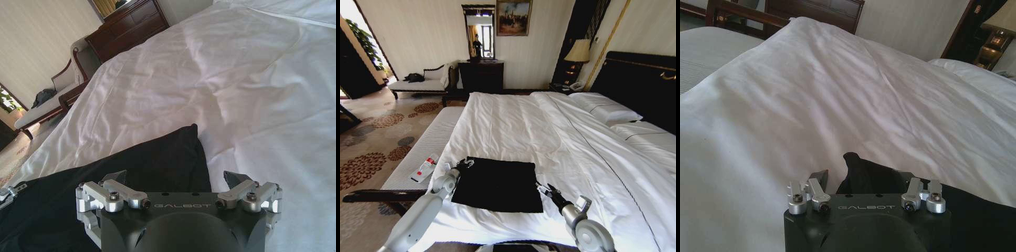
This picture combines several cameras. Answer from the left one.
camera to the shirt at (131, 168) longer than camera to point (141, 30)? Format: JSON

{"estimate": false}

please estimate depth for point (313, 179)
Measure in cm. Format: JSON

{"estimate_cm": 23.4}

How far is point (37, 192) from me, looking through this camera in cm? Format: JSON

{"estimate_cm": 48.9}

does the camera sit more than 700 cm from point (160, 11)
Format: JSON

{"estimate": false}

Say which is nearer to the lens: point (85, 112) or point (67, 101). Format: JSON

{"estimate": "point (85, 112)"}

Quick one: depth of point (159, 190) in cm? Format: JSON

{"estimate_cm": 32.7}

